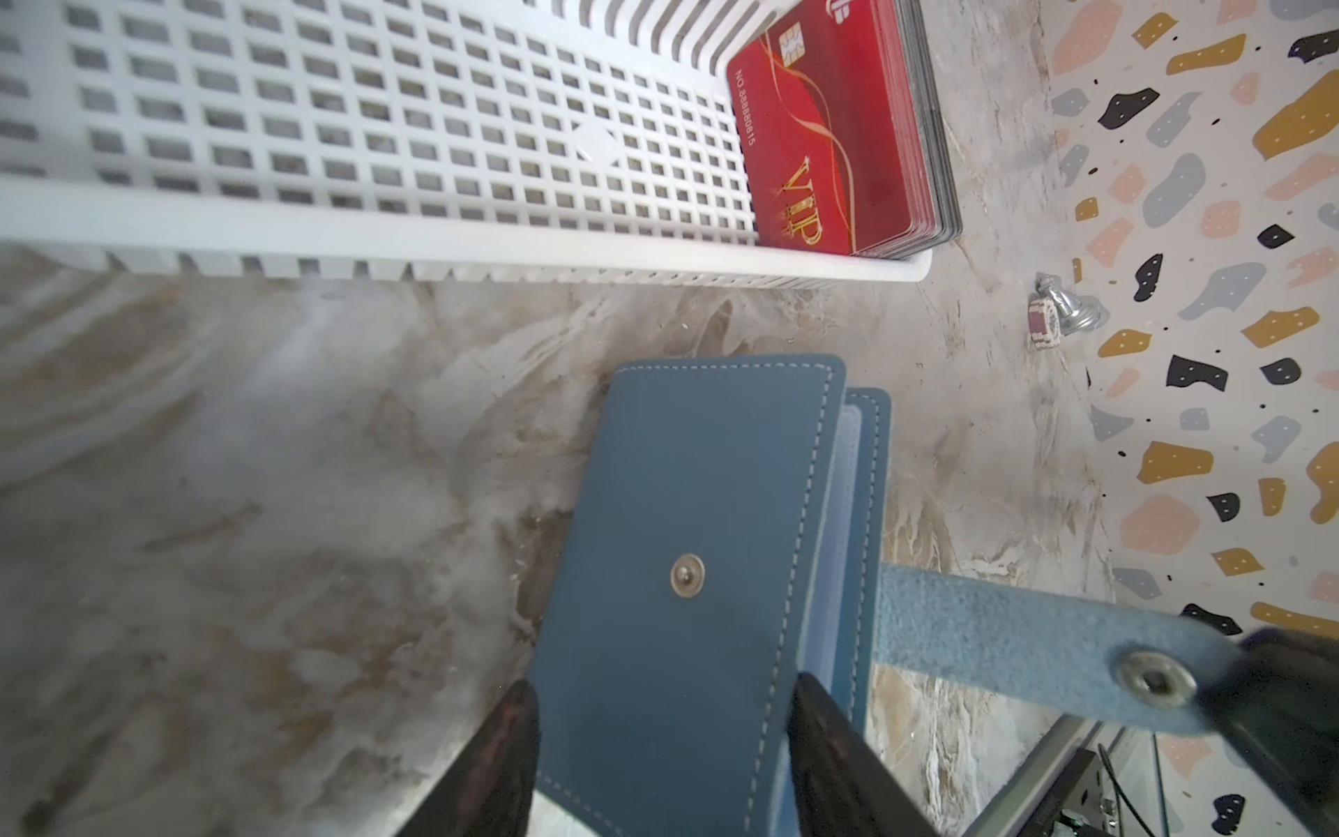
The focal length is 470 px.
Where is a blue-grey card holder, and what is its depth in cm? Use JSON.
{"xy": [736, 472], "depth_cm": 10.7}
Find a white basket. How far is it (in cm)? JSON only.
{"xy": [527, 141], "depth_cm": 14.0}
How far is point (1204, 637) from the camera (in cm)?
8.2
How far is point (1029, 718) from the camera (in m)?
0.316
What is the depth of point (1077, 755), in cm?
34.8
